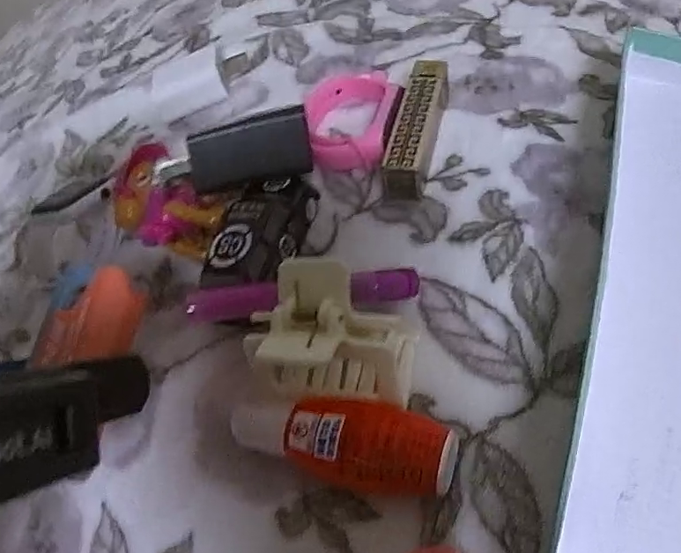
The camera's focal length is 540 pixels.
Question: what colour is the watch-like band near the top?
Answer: Pink.

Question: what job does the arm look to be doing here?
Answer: Probably picking or sorting small items.

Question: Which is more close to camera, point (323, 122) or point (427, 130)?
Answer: point (427, 130)

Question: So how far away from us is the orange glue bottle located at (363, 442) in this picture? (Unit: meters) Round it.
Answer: 0.16 m

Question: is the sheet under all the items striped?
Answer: No, it's leaf and flower patterned.

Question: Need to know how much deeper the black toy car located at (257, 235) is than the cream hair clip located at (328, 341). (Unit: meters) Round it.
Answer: 0.06 m

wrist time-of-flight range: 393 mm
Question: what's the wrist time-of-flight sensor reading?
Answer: The wrist time-of-flight sensor reads 393 mm.

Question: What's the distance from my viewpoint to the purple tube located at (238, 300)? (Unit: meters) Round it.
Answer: 0.18 m

